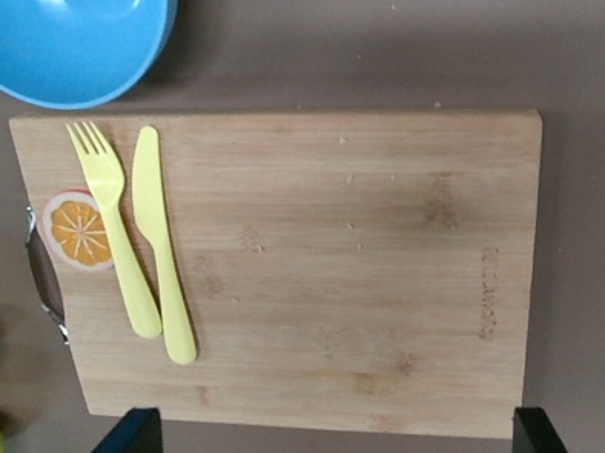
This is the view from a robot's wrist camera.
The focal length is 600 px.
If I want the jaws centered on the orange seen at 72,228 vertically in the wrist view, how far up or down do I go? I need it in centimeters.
That's 2.1 cm up, gripper frame.
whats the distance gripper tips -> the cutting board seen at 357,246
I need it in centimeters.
That's about 21.6 cm.
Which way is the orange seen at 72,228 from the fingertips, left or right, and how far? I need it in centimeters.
It comes to 19.1 cm left.
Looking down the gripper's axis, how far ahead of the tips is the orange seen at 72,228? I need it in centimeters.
Close to 23.0 cm.
